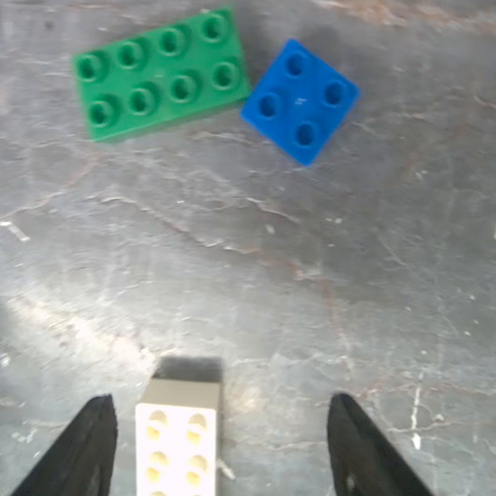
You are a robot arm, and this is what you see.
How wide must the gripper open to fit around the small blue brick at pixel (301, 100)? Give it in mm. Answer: 32 mm
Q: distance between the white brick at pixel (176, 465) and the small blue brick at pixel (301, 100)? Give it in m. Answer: 0.140 m
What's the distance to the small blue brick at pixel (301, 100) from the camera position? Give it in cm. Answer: 13.6 cm
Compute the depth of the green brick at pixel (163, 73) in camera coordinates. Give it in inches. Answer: 5.6 in
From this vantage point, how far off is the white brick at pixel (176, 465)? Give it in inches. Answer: 5.9 in
